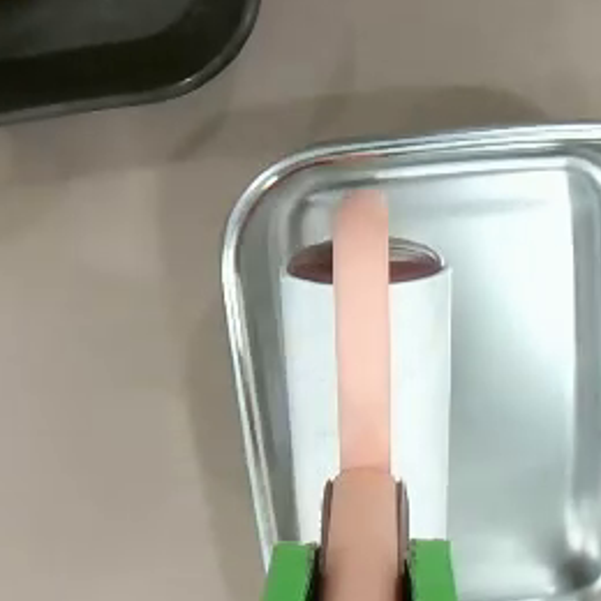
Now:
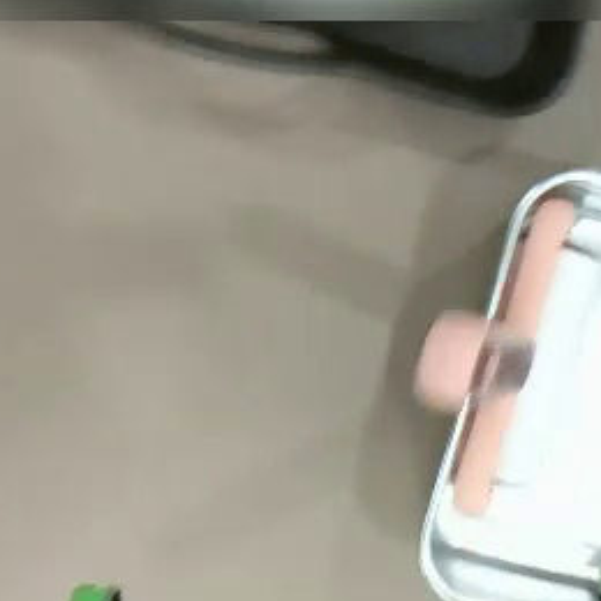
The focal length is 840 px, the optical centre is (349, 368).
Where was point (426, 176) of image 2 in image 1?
[145, 194]
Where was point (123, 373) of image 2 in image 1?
out of view
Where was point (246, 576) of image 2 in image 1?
out of view
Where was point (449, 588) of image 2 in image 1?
out of view
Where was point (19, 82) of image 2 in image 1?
out of view
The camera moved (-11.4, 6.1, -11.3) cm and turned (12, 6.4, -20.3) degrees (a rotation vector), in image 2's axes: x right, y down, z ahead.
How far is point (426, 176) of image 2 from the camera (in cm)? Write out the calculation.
Match in image 1: (145, 194)
Lens distortion: too large to triangulate
Depth by eye: about 36.8 cm
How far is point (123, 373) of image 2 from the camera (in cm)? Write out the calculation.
Match in image 1: out of view, so can't triangulate
Depth by eye: about 37.5 cm
